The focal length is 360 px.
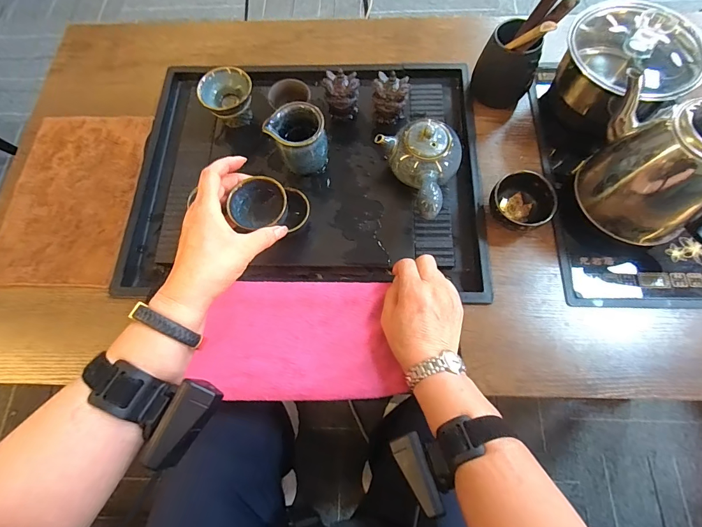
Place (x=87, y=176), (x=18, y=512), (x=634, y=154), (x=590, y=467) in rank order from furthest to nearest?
(x=590, y=467) → (x=87, y=176) → (x=634, y=154) → (x=18, y=512)

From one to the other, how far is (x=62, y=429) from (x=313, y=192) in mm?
364

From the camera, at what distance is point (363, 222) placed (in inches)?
18.88

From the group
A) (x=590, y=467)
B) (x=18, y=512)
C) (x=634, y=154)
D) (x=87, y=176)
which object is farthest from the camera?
(x=590, y=467)

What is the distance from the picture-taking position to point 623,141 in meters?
0.403

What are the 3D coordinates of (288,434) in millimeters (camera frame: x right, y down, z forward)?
(-100, 272, 567)

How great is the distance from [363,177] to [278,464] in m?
0.434

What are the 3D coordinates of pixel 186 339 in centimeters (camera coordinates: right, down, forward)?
(-14.1, 6.5, 30.4)

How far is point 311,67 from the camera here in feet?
1.863

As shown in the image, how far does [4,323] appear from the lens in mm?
441

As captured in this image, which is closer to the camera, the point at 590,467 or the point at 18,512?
the point at 18,512

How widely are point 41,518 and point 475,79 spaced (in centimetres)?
64.9

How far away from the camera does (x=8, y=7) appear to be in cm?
141.9

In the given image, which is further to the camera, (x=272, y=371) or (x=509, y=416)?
(x=509, y=416)

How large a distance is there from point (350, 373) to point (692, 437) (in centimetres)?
97.4

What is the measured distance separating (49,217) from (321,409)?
2.213 ft

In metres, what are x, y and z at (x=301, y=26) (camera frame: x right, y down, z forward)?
(-0.086, -0.408, 0.613)

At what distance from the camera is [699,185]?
0.359 metres

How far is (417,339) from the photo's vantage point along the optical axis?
0.373m

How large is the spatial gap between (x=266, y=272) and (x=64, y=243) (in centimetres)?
27.2

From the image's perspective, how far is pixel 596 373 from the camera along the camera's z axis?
0.403 meters

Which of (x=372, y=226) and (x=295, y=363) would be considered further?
(x=372, y=226)

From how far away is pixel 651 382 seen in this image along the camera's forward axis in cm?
39.7
